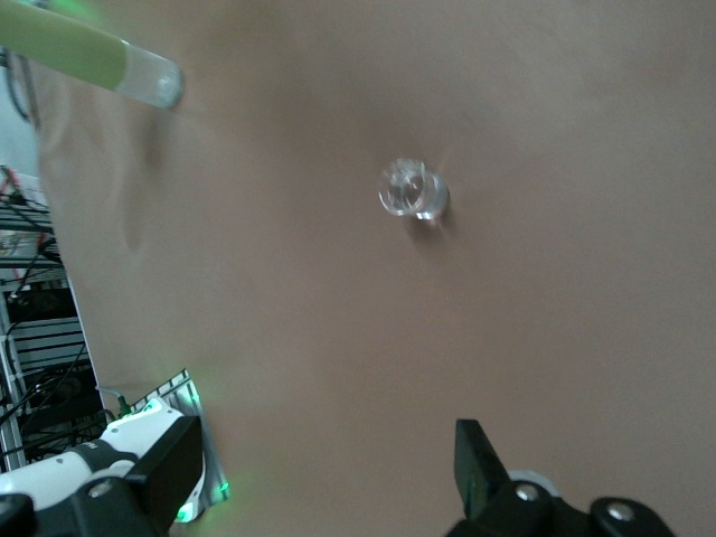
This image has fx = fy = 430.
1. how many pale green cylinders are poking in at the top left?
there's just one.
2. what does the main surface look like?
it's a plain, smooth brownish-tan surface.
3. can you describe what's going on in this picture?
a small clear glass-like object sits on a plain brownish surface, with black gripper parts showing along the bottom edge. a pale green cylinder with a clear end pokes in at the top left. down the left side there's a white and black device with green lights, plus metal framing and a tangle of cables.
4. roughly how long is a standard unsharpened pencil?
about 19 cm
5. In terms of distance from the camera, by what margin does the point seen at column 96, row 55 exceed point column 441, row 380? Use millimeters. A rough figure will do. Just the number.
121
